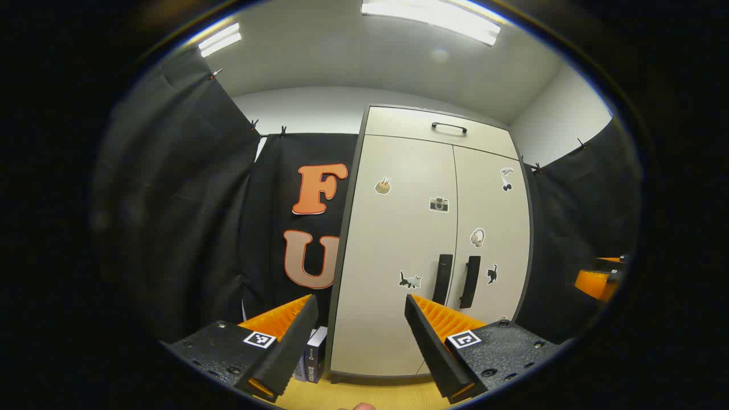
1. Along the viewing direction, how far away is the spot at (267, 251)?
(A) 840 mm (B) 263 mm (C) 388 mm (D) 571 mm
(A) 840 mm
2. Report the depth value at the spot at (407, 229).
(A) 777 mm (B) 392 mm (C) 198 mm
(B) 392 mm
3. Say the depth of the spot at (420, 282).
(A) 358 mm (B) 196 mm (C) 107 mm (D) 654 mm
(A) 358 mm
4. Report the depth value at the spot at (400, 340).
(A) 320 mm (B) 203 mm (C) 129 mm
(A) 320 mm
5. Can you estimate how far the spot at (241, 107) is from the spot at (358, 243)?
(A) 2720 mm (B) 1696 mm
(A) 2720 mm
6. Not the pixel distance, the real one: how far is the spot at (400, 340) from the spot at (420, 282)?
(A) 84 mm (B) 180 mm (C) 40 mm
(B) 180 mm
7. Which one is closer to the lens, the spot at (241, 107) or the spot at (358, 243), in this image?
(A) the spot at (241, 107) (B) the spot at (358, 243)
(B) the spot at (358, 243)
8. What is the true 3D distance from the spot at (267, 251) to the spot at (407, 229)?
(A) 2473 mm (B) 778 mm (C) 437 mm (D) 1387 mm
(B) 778 mm
